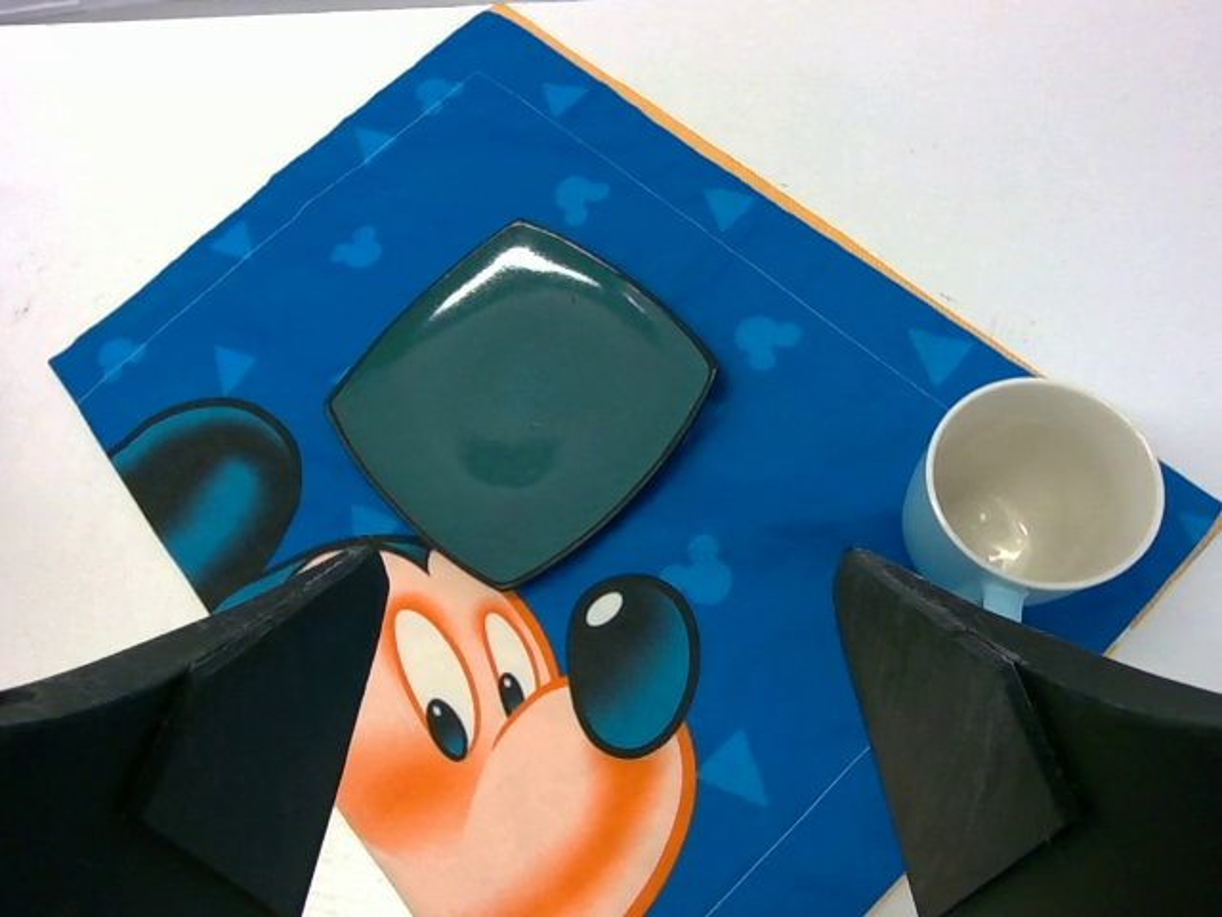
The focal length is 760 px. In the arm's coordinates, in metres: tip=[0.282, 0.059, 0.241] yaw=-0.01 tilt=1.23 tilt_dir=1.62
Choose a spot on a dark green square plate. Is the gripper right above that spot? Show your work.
Dark green square plate: pixel (520, 398)
Spot straight below the gripper: (693, 671)
Gap right in the picture ≈ -0.090 m
Gap up in the picture ≈ 0.150 m
Picture right, in the arm's axes = (cos(yaw), sin(yaw)) = (cos(-0.01), sin(-0.01)) = (1.000, -0.010)
Picture up, in the arm's axes = (-sin(yaw), cos(yaw)) = (0.010, 1.000)
Move = gap right · picture right + gap up · picture up = -0.090 · (1.000, -0.010) + 0.150 · (0.010, 1.000) = (-0.088, 0.151) m
New position = tip + move = (0.282, 0.059) + (-0.088, 0.151) = (0.194, 0.210) m
Distance to move = √((-0.088)² + 0.151²) = 0.175 m
Lined up (within 0.02 m)? 0.175 ≥ 0.02, so no
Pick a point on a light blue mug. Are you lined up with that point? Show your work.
Light blue mug: pixel (1041, 501)
Spot straight below the gripper: (693, 671)
Gap right in the picture ≈ 0.164 m
Gap up in the picture ≈ 0.069 m
Picture right, in the arm's axes = (cos(yaw), sin(yaw)) = (cos(-0.01), sin(-0.01)) = (1.000, -0.010)
Picture up, in the arm's axes = (-sin(yaw), cos(yaw)) = (0.010, 1.000)
Move = gap right · picture right + gap up · picture up = 0.164 · (1.000, -0.010) + 0.069 · (0.010, 1.000) = (0.165, 0.067) m
New position = tip + move = (0.282, 0.059) + (0.165, 0.067) = (0.447, 0.126) m
Distance to move = √(0.165² + 0.067²) = 0.178 m
Lined up (within 0.02 m)? 0.178 ≥ 0.02, so no
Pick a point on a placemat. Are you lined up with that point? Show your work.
Placemat: pixel (841, 325)
Spot straight below the gripper: (693, 671)
Gap right in the picture ≈ 0.091 m
Gap up in the picture ≈ 0.184 m
Picture right, in the arm's axes = (cos(yaw), sin(yaw)) = (cos(-0.01), sin(-0.01)) = (1.000, -0.010)
Picture up, in the arm's axes = (-sin(yaw), cos(yaw)) = (0.010, 1.000)
Move = gap right · picture right + gap up · picture up = 0.091 · (1.000, -0.010) + 0.184 · (0.010, 1.000) = (0.093, 0.183) m
New position = tip + move = (0.282, 0.059) + (0.093, 0.183) = (0.375, 0.242) m
Distance to move = √(0.093² + 0.183²) = 0.205 m
Lined up (within 0.02 m)? 0.205 ≥ 0.02, so no
